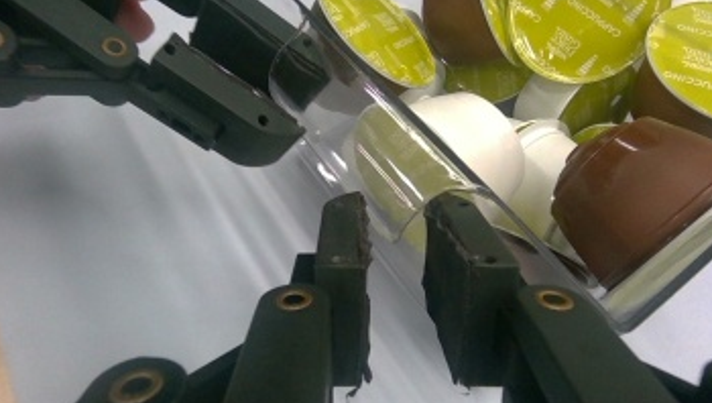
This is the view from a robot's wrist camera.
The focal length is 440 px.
If you measured from the camera, would the point at column 519, row 66 or the point at column 536, row 147 be closer? -> point at column 536, row 147
If you measured from the camera, would the point at column 11, row 344 or the point at column 220, row 139 be closer? -> point at column 220, row 139
If you measured from the camera, would the point at column 672, row 129 or the point at column 1, row 383 be closer? -> point at column 672, row 129
Estimate the distance between the camera and the point at column 367, row 45. (in cm) Digits only. -> 13.3
Distance between the point at column 220, row 139 and the point at column 519, row 66 please
(in cm) Digits only. -> 11.8
What's the length of the vector from the point at column 672, row 129 to the point at column 11, row 344? (in cm) Digits only. -> 24.1
